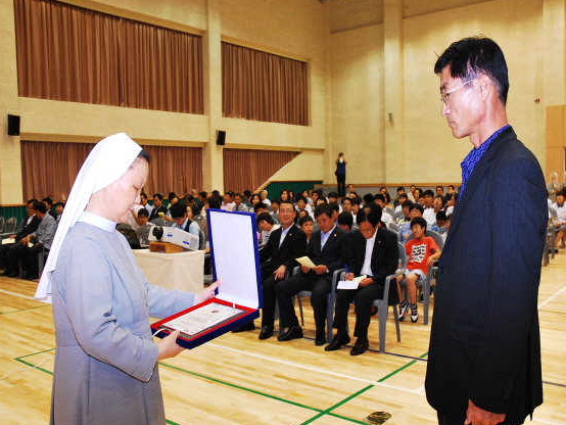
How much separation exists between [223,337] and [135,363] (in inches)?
166

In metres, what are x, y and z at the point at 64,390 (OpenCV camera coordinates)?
(-0.74, 0.60, 1.80)

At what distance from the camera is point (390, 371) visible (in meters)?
4.60

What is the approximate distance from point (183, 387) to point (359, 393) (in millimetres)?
1424

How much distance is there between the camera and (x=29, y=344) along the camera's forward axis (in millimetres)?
5585

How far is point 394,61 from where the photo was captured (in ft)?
64.2

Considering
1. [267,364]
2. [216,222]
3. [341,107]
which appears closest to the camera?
[216,222]

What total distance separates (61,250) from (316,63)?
67.2 feet

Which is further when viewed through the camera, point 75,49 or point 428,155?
point 428,155

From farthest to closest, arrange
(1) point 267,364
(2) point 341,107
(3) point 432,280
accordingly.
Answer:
(2) point 341,107, (3) point 432,280, (1) point 267,364

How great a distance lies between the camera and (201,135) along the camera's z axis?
17.2 m

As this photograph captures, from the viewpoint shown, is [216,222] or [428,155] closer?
[216,222]

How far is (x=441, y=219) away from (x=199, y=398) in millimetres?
4728

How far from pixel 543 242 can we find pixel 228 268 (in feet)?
4.62

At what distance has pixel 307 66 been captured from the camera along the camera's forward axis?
21177 mm

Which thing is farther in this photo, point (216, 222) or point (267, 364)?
point (267, 364)

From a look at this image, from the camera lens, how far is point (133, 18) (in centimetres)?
1559

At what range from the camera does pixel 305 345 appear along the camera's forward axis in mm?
5464

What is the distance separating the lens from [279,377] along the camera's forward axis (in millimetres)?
4528

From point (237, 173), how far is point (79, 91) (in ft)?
20.0

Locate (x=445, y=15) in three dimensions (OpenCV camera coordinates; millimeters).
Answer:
(5655, -6818, 18609)

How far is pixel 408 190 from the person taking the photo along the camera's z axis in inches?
773

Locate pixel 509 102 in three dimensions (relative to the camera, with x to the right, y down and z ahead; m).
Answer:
(7.46, -3.62, 17.60)
